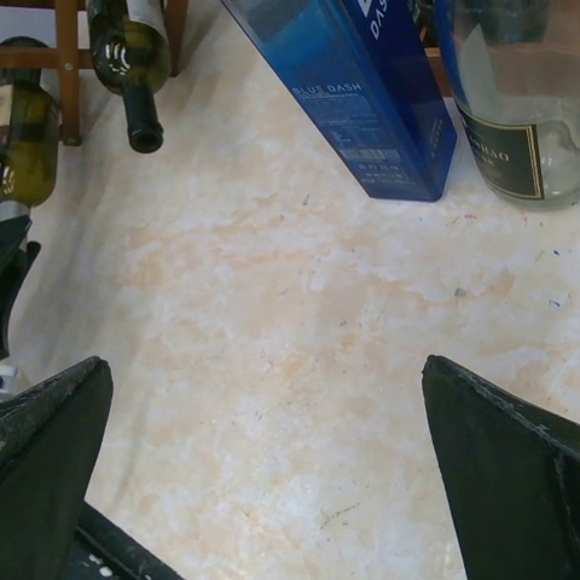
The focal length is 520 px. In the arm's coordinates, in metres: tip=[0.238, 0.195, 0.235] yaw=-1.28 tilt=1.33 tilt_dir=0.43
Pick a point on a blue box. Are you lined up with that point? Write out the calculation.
Blue box: pixel (342, 51)
Spot straight below the gripper: (444, 454)
Error right in the picture ~ 0.011 m (as if seen from straight overhead; perspective puts the point's pixel left of the landing spot)
Error up in the picture ~ 0.168 m
Picture right, in the arm's axes = (cos(yaw), sin(yaw)) = (cos(-1.28), sin(-1.28)) = (0.287, -0.958)
Picture up, in the arm's axes = (-sin(yaw), cos(yaw)) = (0.958, 0.287)
Move = error right * picture right + error up * picture up = 0.011 * (0.287, -0.958) + 0.168 * (0.958, 0.287) = (0.164, 0.038) m
New position = tip + move = (0.238, 0.195) + (0.164, 0.038) = (0.402, 0.233) m
Length of the move = sqrt(0.164**2 + 0.038**2) = 0.168 m
Lined up (within 0.02 m)? 0.168 >= 0.02, so no
